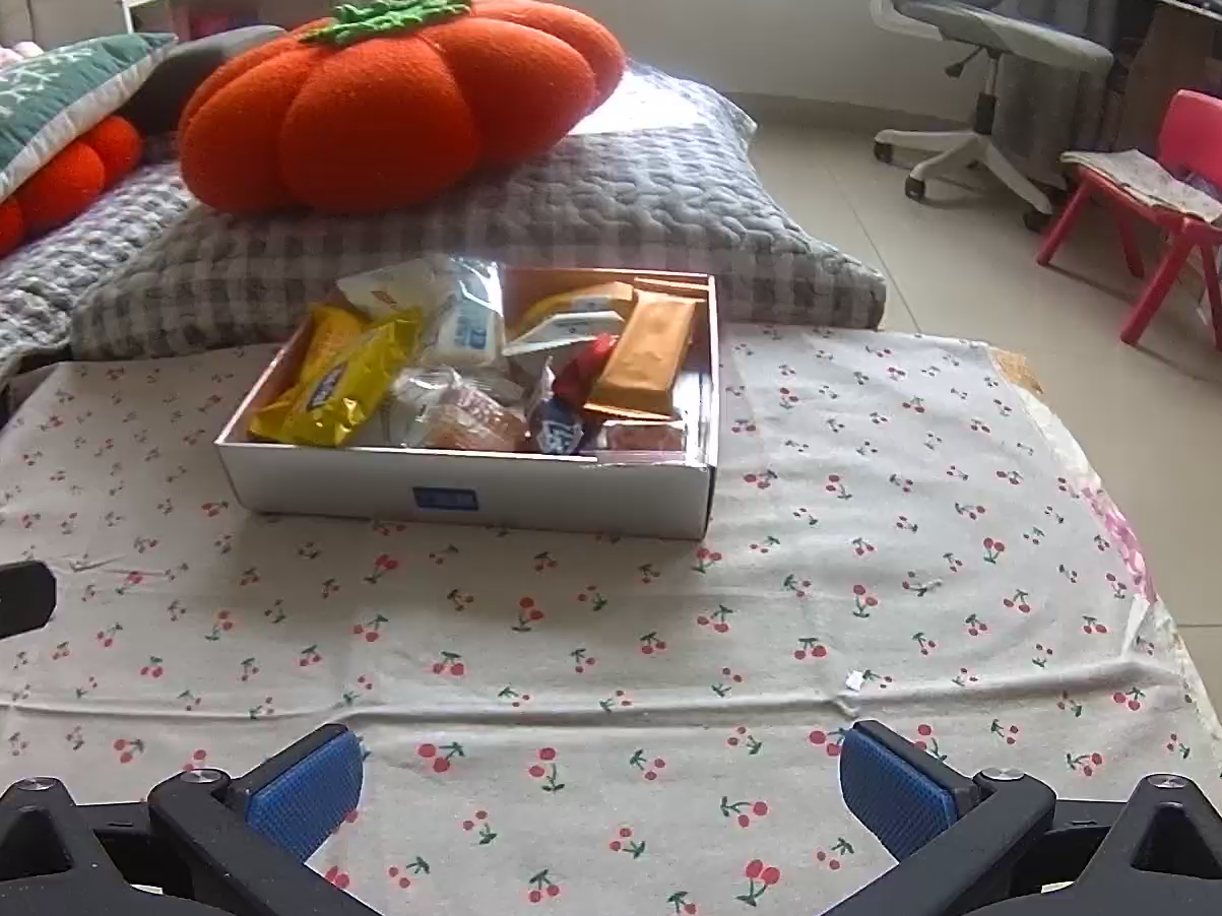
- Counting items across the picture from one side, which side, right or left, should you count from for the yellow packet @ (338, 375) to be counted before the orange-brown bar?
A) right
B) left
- B)
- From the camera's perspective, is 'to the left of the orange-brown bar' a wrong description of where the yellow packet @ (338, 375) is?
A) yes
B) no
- B)
